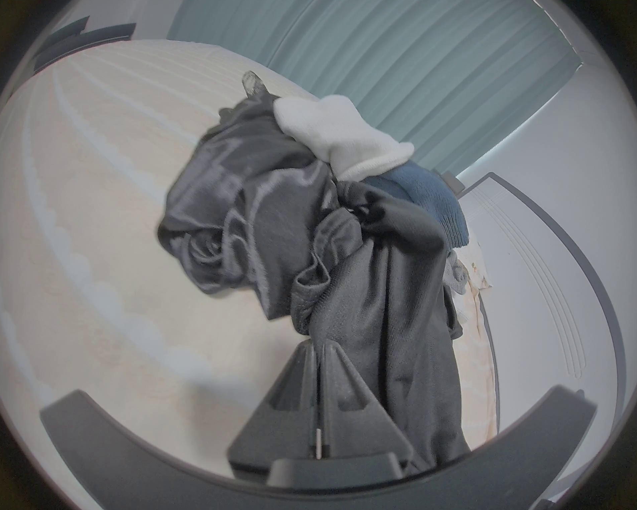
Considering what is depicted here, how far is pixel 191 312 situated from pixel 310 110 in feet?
0.665

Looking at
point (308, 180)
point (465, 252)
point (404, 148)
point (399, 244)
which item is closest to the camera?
point (308, 180)

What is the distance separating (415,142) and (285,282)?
4.879 feet

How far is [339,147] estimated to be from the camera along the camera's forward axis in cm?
15.2

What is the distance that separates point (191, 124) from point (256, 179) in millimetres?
154

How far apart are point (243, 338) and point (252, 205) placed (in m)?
0.074

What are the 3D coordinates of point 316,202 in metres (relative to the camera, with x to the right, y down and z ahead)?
(-0.001, -0.037, 0.120)

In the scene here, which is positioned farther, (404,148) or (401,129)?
(401,129)

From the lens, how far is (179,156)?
0.373 ft

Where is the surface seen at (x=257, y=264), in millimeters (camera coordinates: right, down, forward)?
(-32, 5, 88)

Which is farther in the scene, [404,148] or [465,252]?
[465,252]

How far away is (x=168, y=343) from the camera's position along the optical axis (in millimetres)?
64

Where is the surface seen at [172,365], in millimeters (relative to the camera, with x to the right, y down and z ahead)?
(-72, 55, 60)

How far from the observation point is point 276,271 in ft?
0.311

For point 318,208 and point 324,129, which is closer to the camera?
point 318,208

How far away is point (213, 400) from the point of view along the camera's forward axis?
0.062 metres

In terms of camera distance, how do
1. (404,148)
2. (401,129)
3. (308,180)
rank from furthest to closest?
(401,129) > (404,148) > (308,180)

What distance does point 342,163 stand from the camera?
0.543 ft

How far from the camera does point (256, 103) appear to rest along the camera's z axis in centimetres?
13.5

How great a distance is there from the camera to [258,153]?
0.106 m

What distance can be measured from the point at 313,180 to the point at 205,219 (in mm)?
76

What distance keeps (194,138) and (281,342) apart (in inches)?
8.02

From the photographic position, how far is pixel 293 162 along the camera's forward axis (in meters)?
0.128
